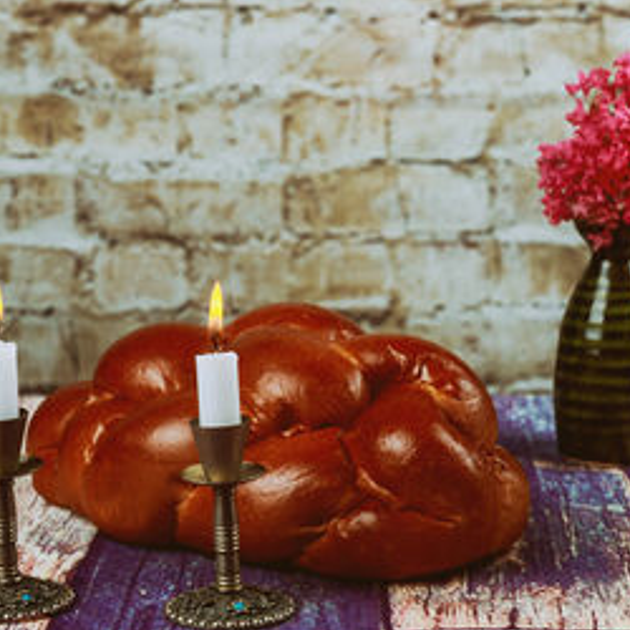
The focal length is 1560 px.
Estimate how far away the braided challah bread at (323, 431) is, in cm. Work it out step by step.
Edges: (30, 421), (531, 503)
Actual size: about 37.5 cm
Apparent size = sqrt((531 - 30)^2 + (503 - 421)^2) = 508 px
Depth = focal length * actual size / apparent size = 1560 * 37.5 / 508 = 115.2 cm
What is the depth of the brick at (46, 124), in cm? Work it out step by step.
Edges: (16, 126), (83, 126)
Actual size: about 9.2 cm
Apparent size = 83 - 16 = 67 px
Depth = focal length * actual size / apparent size = 1560 * 9.2 / 67 = 214.2 cm
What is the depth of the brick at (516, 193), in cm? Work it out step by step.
Edges: (526, 158), (526, 226)
Actual size: about 9.5 cm
Apparent size = 226 - 158 = 68 px
Depth = focal length * actual size / apparent size = 1560 * 9.5 / 68 = 217.9 cm
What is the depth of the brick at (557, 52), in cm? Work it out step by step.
Edges: (518, 55), (612, 55)
Actual size: about 13.0 cm
Apparent size = 612 - 518 = 94 px
Depth = focal length * actual size / apparent size = 1560 * 13.0 / 94 = 215.7 cm
